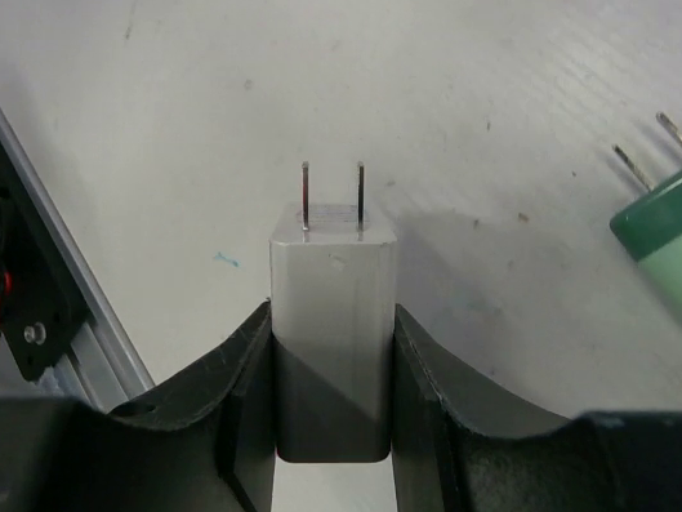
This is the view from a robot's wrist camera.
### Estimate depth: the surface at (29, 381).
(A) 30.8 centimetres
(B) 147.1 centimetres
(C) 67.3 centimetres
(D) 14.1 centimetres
(A)

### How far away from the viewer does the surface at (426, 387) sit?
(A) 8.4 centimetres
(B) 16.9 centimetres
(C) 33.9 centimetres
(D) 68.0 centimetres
(A)

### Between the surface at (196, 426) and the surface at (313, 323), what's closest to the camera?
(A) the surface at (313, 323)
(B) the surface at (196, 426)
(B)

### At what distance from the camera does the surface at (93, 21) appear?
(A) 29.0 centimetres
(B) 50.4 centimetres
(A)

